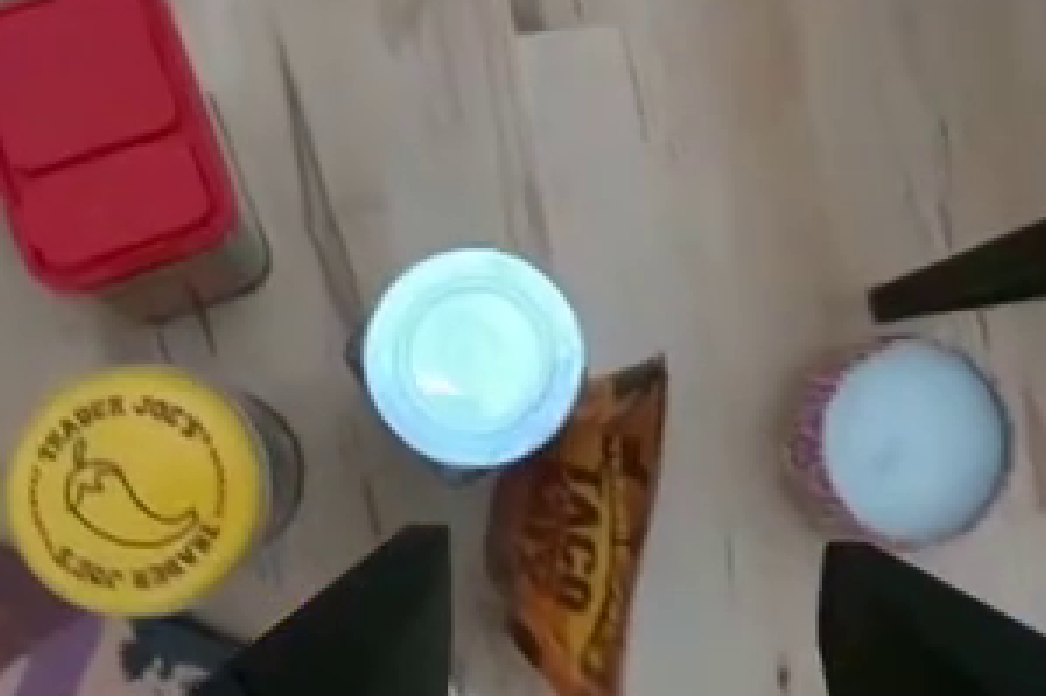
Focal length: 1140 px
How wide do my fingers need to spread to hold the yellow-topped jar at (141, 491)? 5.0 centimetres
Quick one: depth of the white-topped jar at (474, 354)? 22.8 centimetres
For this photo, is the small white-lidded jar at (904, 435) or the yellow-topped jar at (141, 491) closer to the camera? the yellow-topped jar
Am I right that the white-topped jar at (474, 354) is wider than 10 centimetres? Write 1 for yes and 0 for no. 0
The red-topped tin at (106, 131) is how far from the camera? 24.7 centimetres
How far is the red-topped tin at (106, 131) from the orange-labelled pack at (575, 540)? 13.8 centimetres
